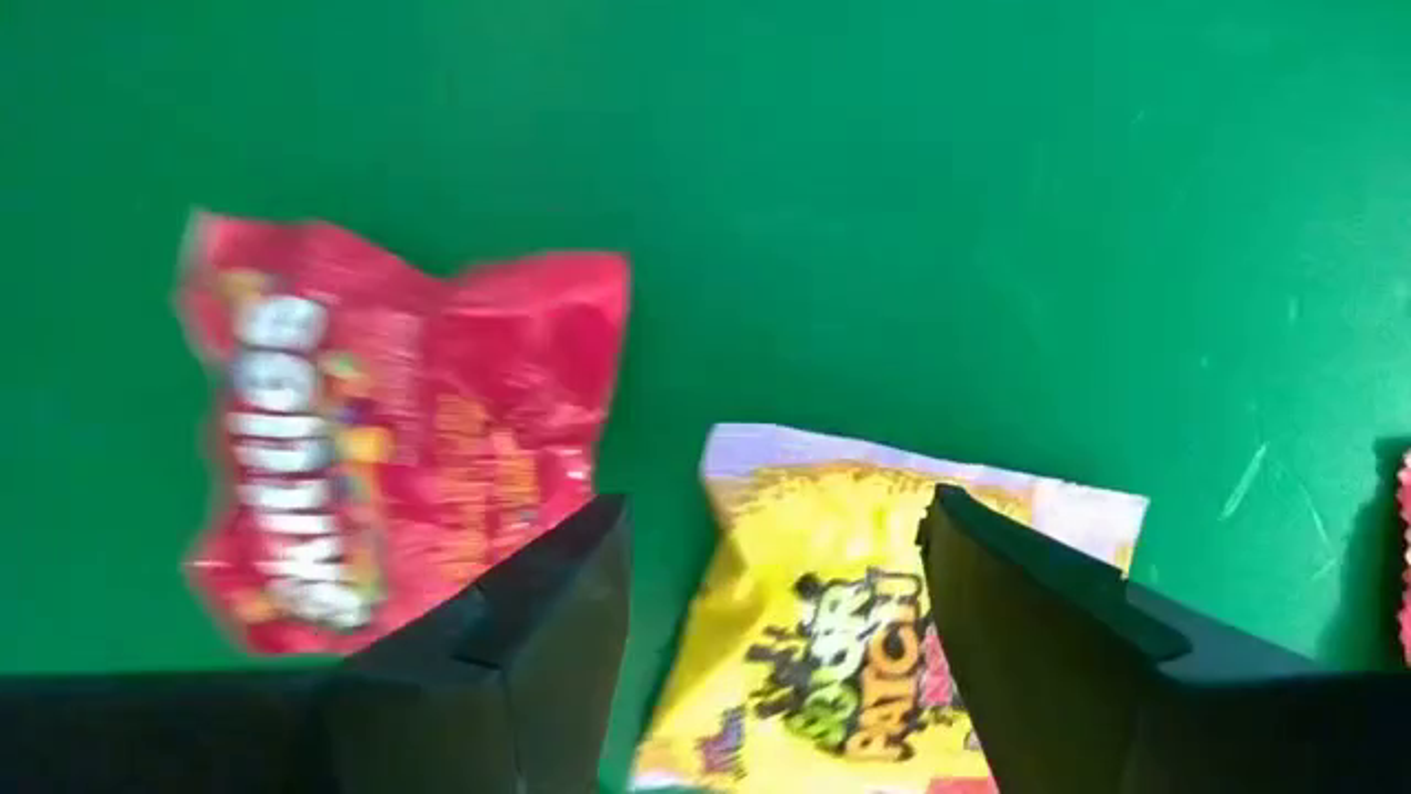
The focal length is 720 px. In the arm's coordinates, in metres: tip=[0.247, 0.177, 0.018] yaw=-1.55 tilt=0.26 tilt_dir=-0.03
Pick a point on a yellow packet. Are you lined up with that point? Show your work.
Yellow packet: pixel (849, 642)
Going straight down, the gripper lands at: (780, 500)
Gap right in the image ≈ 0.013 m
Gap up in the image ≈ -0.025 m
Image right, in the arm's axes = (cos(yaw), sin(yaw)) = (cos(-1.55), sin(-1.55)) = (0.021, -1.000)
Image up, in the arm's axes = (-sin(yaw), cos(yaw)) = (1.000, 0.021)
Move = gap right × image right + gap up × image up = 0.013 × (0.021, -1.000) + (-0.025) × (1.000, 0.021) = (-0.025, -0.014) m
Target = tip + move = (0.247, 0.177) + (-0.025, -0.014) = (0.222, 0.163) m
Length of the move = √((-0.025)² + (-0.014)²) = 0.029 m
Lined up (within 0.02 m)? 0.029 ≥ 0.02, so no
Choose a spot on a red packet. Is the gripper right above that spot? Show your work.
Red packet: pixel (378, 451)
Going straight down, the gripper lands at: (780, 500)
Gap right in the image ≈ -0.063 m
Gap up in the image ≈ 0.010 m
Image right, in the arm's axes = (cos(yaw), sin(yaw)) = (cos(-1.55), sin(-1.55)) = (0.021, -1.000)
Image up, in the arm's axes = (-sin(yaw), cos(yaw)) = (1.000, 0.021)
Move = gap right × image right + gap up × image up = -0.063 × (0.021, -1.000) + 0.010 × (1.000, 0.021) = (0.009, 0.063) m
Target = tip + move = (0.247, 0.177) + (0.009, 0.063) = (0.256, 0.240) m
Length of the move = √(0.009² + 0.063²) = 0.064 m
Lined up (within 0.02 m)? 0.064 ≥ 0.02, so no
